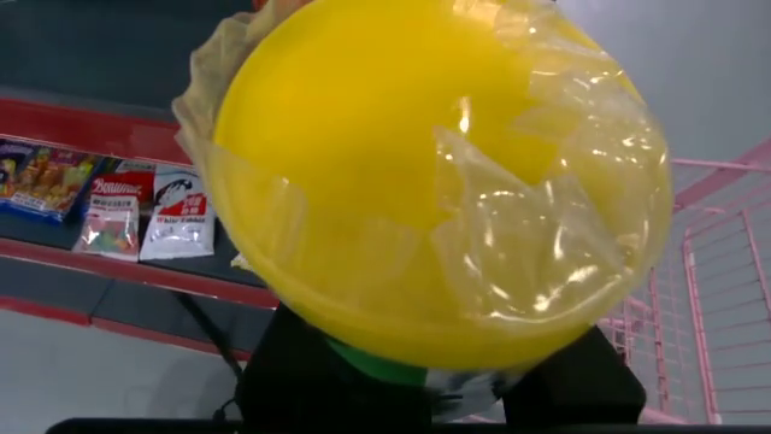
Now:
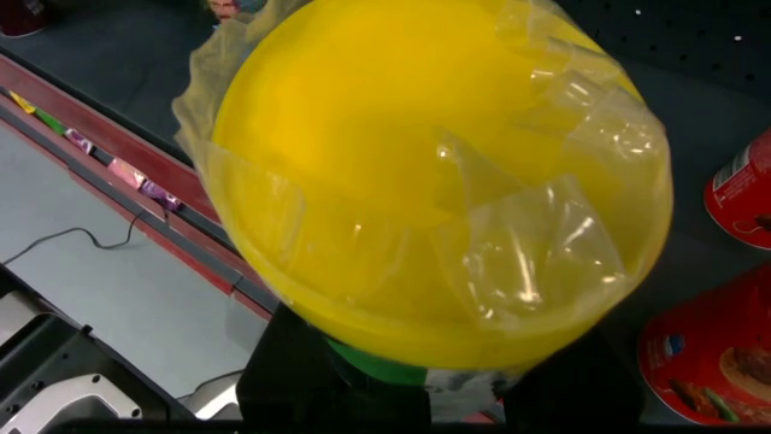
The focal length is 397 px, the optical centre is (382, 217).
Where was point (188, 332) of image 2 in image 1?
[51, 383]
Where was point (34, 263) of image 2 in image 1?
out of view
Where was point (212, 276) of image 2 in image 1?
[66, 314]
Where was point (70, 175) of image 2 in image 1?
out of view
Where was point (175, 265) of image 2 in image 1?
[19, 322]
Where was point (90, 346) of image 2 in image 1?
out of view
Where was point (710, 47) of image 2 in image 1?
out of view
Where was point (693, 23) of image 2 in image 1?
out of view
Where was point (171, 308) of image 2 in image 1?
[24, 366]
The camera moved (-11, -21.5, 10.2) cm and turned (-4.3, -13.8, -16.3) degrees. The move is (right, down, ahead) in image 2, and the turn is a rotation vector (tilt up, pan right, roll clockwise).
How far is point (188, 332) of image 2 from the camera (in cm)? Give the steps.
Same point in image 1: (51, 383)
Lens distortion: small
With the camera's turn undone = (51, 383) rotated by (4.3, 13.8, 16.3) degrees = (169, 257)
Parallax in y = 257 - 332 = -75 px
Pixels from centre = 257 - 217 = 40 px
Depth = (focal length × move down - pixels from centre × move ahead) / parallax = (397 × (-21.5) - 40 × 10.2) / (-75) = (-8535.5 - 408) / (-75) = -8943.5 / (-75) = 119.2 cm
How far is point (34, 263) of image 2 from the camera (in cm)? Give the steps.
Same point in image 1: out of view, so can't triangulate
Depth by eye ≈ 134.1 cm
